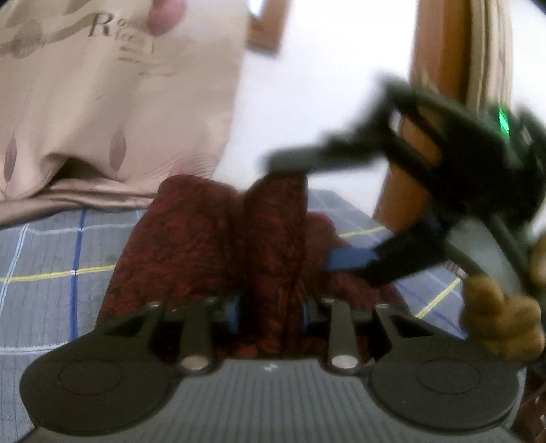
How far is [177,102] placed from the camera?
1.335ft

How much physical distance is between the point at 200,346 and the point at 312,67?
0.64 m

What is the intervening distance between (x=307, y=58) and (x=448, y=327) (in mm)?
642

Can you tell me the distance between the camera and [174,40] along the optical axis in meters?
0.33

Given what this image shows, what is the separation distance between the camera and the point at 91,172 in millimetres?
359

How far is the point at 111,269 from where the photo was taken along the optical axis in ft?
0.88

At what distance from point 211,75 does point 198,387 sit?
50.8 centimetres

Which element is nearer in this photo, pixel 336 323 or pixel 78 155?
pixel 336 323

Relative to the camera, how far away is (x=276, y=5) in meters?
0.40

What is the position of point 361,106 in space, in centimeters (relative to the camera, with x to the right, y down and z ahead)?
(25.2, -33.8, 64.4)

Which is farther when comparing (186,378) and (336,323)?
(336,323)

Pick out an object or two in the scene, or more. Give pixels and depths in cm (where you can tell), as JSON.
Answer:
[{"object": "beige curtain", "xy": [113, 102], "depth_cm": 32.1}, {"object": "grey checked bedsheet", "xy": [44, 273]}, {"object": "dark red knitted garment", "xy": [212, 245]}]

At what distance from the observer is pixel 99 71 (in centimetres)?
27.3

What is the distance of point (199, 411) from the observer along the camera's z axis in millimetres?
42

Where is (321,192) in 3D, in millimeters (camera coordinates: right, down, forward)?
(140, -96, 738)

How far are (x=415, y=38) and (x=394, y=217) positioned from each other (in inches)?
27.24

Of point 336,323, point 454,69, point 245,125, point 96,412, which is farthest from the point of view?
point 454,69

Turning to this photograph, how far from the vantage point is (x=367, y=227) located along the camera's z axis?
621mm
